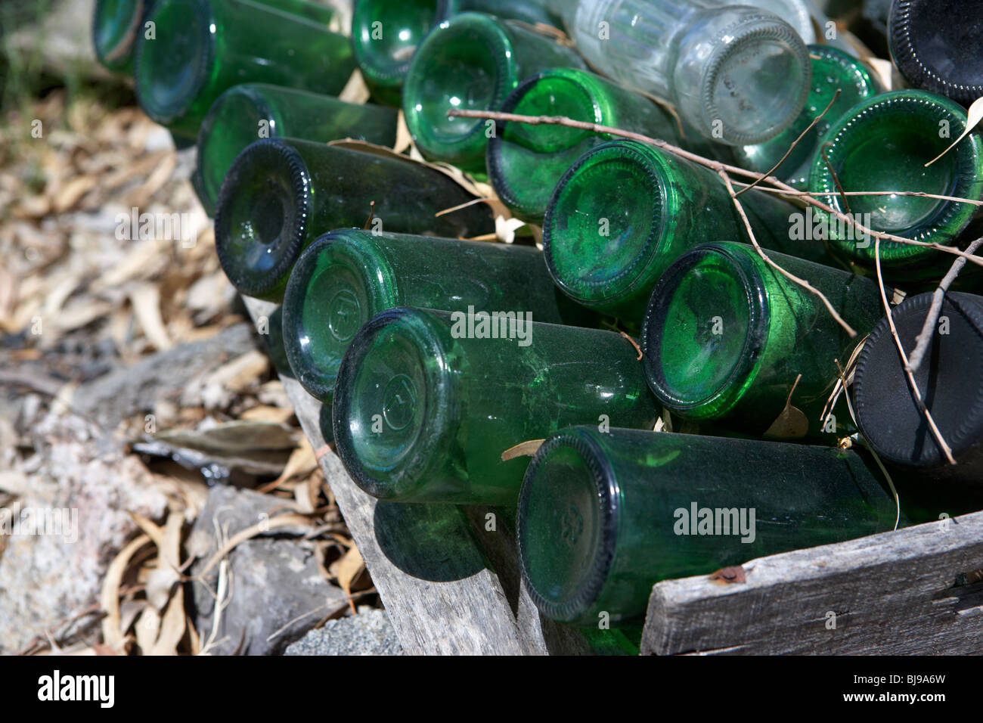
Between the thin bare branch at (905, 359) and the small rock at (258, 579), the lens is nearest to the thin bare branch.
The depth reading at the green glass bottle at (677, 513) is 19.7 inches.
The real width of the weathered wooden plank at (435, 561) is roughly 2.4 inches.
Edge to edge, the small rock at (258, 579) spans 2.7 inches.
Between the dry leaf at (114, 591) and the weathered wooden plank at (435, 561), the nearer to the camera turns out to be the weathered wooden plank.
